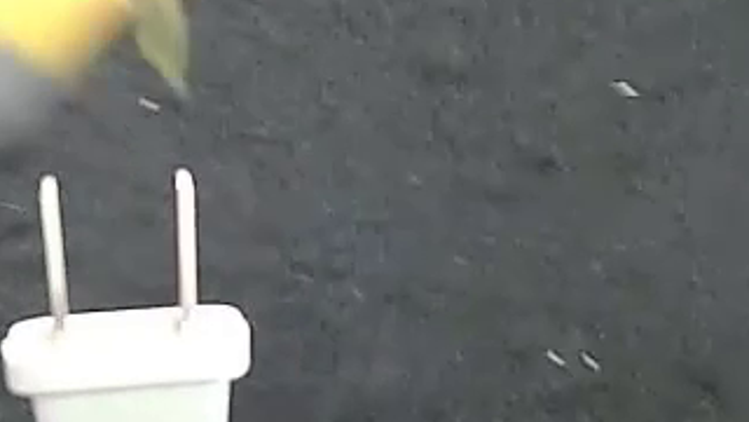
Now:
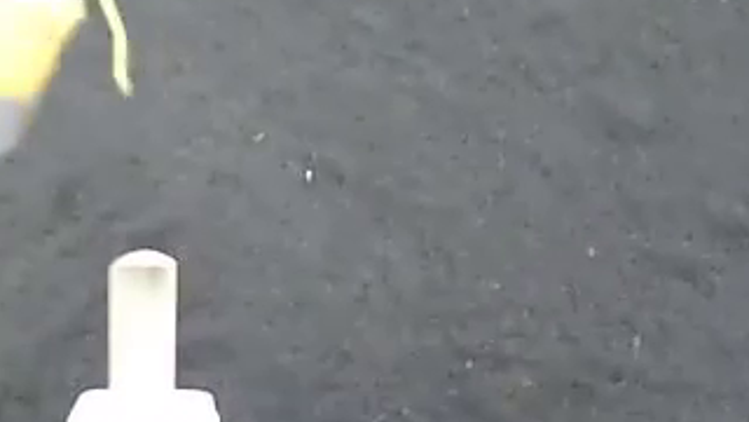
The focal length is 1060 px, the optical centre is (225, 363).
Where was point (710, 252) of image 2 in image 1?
[520, 179]
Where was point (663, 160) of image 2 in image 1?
[476, 100]
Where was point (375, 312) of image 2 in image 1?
[215, 229]
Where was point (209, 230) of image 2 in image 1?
[56, 154]
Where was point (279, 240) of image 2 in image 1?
[123, 164]
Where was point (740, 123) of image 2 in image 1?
[545, 69]
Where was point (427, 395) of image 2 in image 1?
[264, 302]
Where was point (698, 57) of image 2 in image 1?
[506, 13]
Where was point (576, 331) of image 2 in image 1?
[401, 247]
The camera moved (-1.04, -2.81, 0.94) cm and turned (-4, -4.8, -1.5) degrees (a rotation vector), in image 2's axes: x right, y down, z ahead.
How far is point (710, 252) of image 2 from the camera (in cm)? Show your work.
In image 1: (520, 179)
Lens distortion: small
With the camera's turn undone = (520, 179) rotated by (4, 4.8, 1.5) degrees = (629, 105)
Parallax in y = 105 - 252 = -147 px
Pixels from centre = 105 - 363 = -258 px
Depth = (focal length * move down - pixels from centre * move ahead) / parallax = (1060 * (-2.81) - (-258) * 0.94) / (-147) = (-2978.6 - (-242.52)) / (-147) = -2736.08 / (-147) = 18.6 cm
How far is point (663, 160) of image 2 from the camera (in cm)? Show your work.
In image 1: (476, 100)
Lens distortion: small
With the camera's turn undone = (476, 100) rotated by (4, 4.8, 1.5) degrees = (586, 21)
Parallax in y = 21 - 160 = -139 px
Pixels from centre = 21 - 363 = -342 px
Depth = (focal length * move down - pixels from centre * move ahead) / parallax = (1060 * (-2.81) - (-342) * 0.94) / (-139) = (-2978.6 - (-321.48)) / (-139) = -2657.12 / (-139) = 19.1 cm
